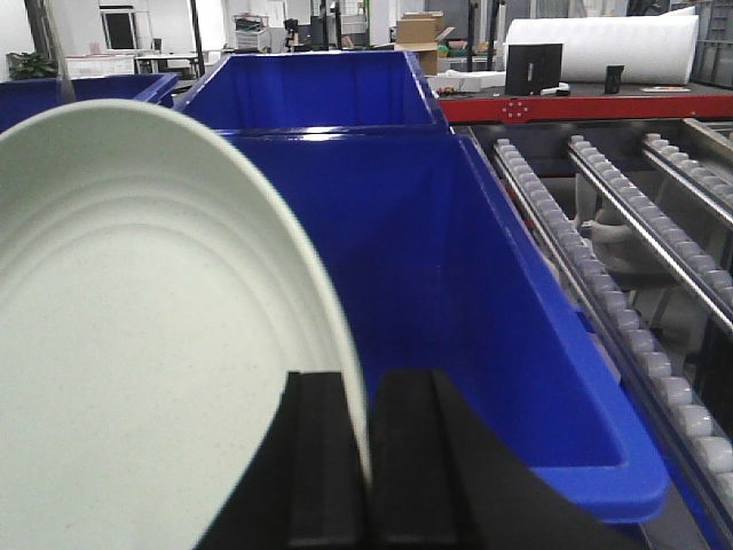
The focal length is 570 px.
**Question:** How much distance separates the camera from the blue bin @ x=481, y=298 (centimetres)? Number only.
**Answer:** 50.1

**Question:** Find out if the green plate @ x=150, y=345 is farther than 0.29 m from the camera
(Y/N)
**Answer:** N

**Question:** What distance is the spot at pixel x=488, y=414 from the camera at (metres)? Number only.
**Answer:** 0.471

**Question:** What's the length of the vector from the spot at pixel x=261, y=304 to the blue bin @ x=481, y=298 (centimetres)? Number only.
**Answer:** 36.1

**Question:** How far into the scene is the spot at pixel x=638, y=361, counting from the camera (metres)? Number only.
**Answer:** 0.561

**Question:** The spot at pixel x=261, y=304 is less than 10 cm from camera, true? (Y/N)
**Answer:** N

